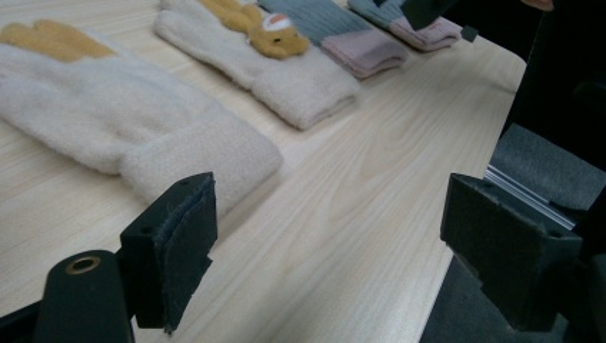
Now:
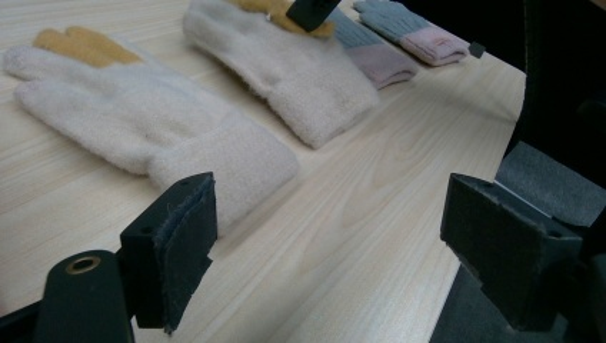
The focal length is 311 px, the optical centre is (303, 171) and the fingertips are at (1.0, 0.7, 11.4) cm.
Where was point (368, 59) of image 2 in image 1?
[354, 46]
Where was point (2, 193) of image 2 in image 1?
out of view
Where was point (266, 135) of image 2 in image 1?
[247, 128]
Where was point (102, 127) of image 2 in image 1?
[69, 125]
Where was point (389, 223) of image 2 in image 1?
[378, 216]
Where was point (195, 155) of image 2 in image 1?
[170, 151]
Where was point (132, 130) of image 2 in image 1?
[101, 127]
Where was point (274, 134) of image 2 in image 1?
[255, 126]
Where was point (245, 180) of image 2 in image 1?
[223, 176]
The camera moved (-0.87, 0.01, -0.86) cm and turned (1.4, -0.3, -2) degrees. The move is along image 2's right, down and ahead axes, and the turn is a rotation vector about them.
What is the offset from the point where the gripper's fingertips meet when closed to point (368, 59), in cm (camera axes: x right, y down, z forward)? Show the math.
Match in image 1: (354, 46)
Lens distortion: small
Corrected for the turn = (354, 46) rotated by (-1.4, 0.3, 2) degrees = (359, 56)
Disparity in x = 359 - 368 = -9 px, too small to triangulate
Depth ≈ 29.0 cm
Right of the camera = (x - centre x) * depth / focal length = (368 - 303) * 29.0 / 311 = 6.1 cm
Down from the camera = (y - centre y) * depth / focal length = (59 - 171) * 29.0 / 311 = -10.4 cm
From the fingertips = (right, down, depth) - fingertips = (6.1, -10.4, 29.0) - (1.0, 0.7, 11.4) = (5.1, -11.1, 17.6) cm
Would closing now pinch that exact spot? no
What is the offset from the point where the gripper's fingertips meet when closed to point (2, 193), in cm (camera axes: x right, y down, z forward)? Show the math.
Match in image 1: out of view, so can't triangulate
Depth ≈ 14.9 cm
Right of the camera ≈ -14.6 cm
Down from the camera ≈ 1.1 cm
From the fingertips = (right, down, depth) - fingertips = (-14.6, 1.1, 14.9) - (1.0, 0.7, 11.4) = (-15.6, 0.4, 3.5) cm
Would closing now pinch that exact spot? no
